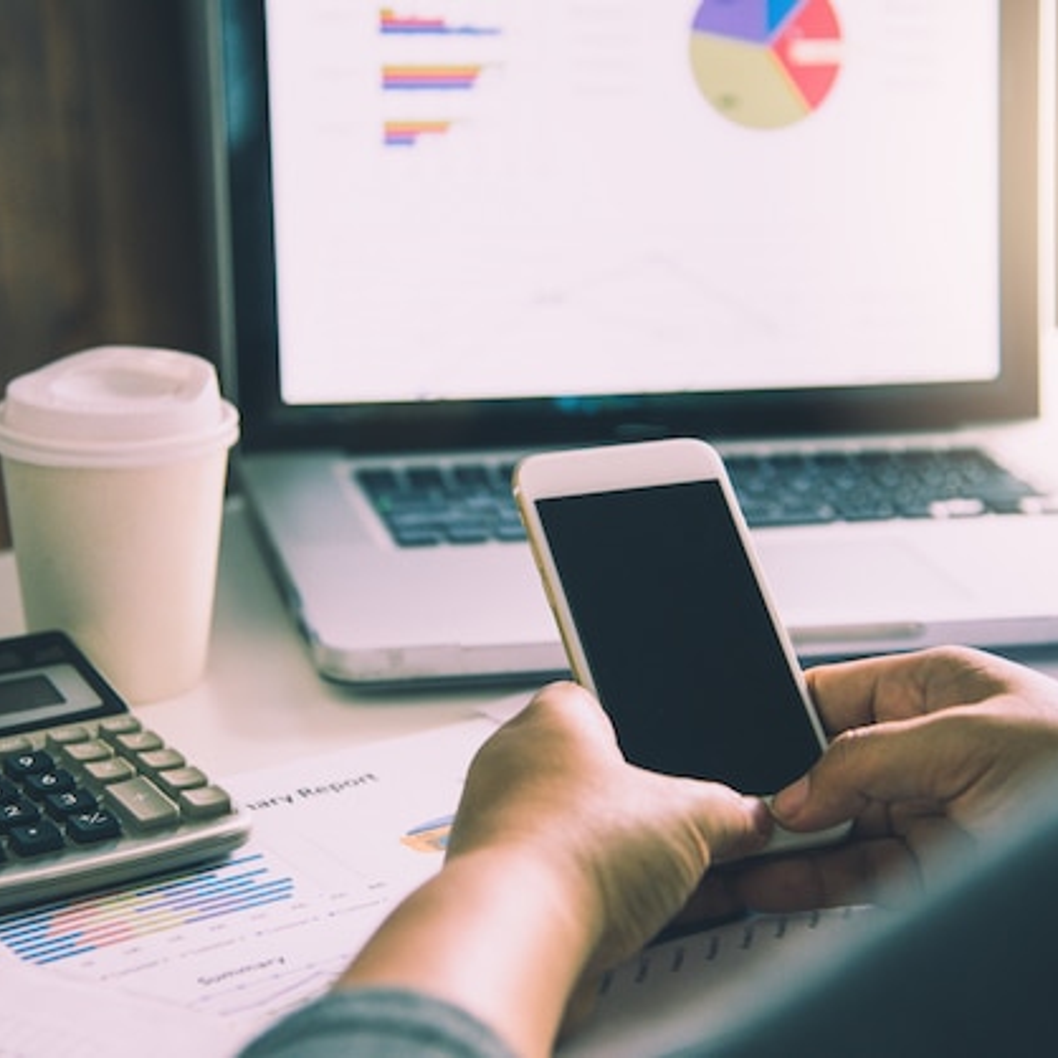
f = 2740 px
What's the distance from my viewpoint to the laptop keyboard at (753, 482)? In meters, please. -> 1.072
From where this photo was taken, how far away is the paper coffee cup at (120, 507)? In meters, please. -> 0.918
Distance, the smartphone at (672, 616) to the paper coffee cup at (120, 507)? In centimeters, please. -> 20.1
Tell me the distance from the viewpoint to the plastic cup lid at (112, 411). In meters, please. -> 0.909
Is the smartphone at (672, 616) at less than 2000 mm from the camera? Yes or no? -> yes
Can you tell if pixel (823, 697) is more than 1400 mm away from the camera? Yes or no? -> no
